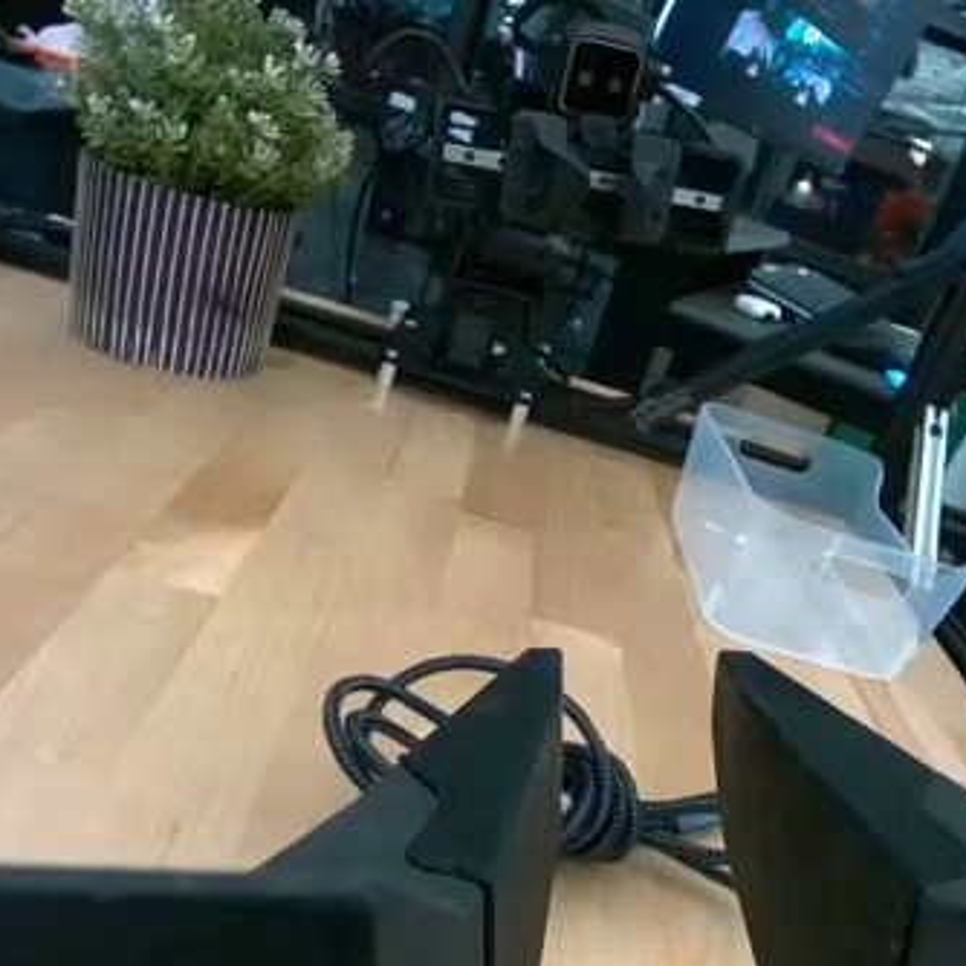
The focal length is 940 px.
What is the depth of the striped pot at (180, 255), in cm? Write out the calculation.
True size: about 11.4 cm
Edges: (146, 366), (189, 195)
Apparent size = sqrt((189 - 146)^2 + (366 - 195)^2) = 176 px
Distance from the camera = focal length * true size / apparent size = 940 * 11.4 / 176 = 60.9 cm
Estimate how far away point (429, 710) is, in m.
0.331
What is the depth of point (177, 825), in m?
0.294
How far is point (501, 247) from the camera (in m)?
0.683
